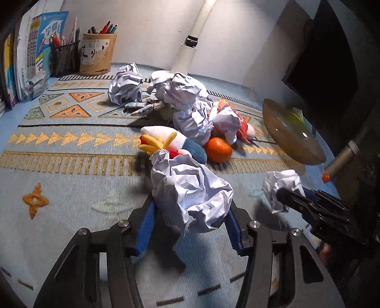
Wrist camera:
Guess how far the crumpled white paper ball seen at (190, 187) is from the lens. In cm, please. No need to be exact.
Around 9 cm.
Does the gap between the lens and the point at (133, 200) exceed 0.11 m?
Yes
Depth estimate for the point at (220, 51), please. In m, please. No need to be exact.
Roughly 0.39 m from the viewpoint.
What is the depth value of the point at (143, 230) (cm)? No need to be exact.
8 cm.
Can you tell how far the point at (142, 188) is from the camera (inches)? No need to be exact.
About 6 in from the camera.
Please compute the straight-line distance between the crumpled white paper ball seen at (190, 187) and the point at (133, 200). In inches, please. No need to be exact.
It's about 3 in.
